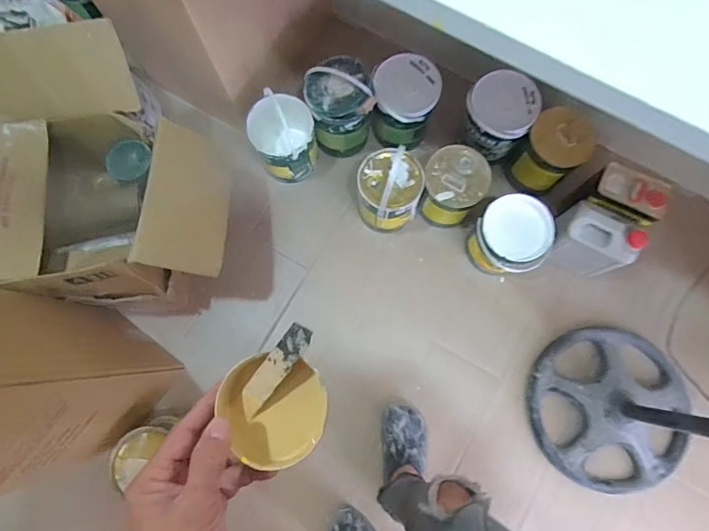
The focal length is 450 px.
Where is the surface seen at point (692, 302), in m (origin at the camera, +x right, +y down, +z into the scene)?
(0.917, 0.100, 1.217)

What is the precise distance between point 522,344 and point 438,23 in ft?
2.848

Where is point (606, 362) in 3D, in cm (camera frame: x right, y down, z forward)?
(64.2, 24.7, 114.2)

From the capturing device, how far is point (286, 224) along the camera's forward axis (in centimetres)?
127.5

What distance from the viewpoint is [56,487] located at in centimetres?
114.4

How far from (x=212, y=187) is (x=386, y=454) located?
0.764m

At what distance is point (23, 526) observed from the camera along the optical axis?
1096 mm

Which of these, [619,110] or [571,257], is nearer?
[619,110]

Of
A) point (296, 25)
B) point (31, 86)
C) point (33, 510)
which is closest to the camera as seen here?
point (31, 86)

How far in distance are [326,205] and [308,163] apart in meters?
0.128

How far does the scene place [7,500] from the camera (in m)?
1.076

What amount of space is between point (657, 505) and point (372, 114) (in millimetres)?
1243

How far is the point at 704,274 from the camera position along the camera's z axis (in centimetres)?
123.2

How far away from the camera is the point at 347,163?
1.332 meters

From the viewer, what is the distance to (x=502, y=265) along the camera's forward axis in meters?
1.074

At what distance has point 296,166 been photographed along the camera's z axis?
1.202 metres

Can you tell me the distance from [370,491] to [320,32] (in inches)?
54.96

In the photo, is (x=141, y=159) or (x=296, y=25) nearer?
(x=141, y=159)

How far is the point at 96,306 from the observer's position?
1056 mm

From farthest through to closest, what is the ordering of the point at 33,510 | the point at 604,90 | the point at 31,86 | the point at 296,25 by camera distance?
the point at 296,25, the point at 33,510, the point at 31,86, the point at 604,90

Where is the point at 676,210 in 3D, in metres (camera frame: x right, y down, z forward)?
(0.866, -0.147, 1.205)

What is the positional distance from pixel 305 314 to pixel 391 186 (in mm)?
421
